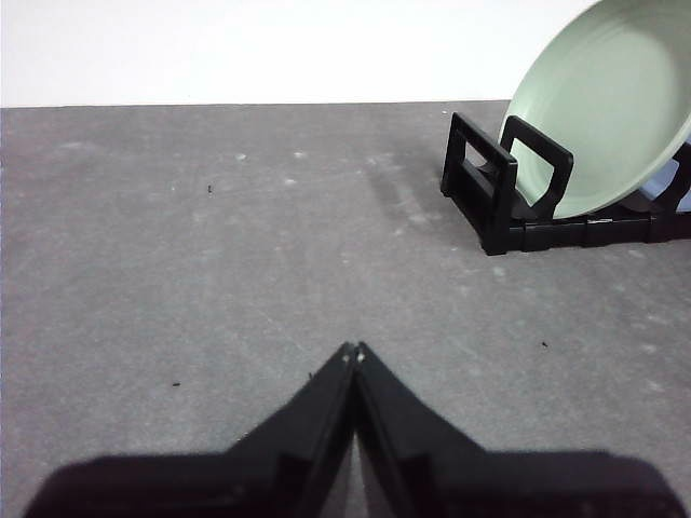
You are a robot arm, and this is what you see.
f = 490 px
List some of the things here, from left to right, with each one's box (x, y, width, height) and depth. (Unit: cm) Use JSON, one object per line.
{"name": "black dish rack", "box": [441, 113, 250, 142], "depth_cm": 42.1}
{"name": "pale green plate", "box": [507, 0, 184, 218], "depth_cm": 39.9}
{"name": "light blue plate", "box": [640, 161, 51, 52], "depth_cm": 42.3}

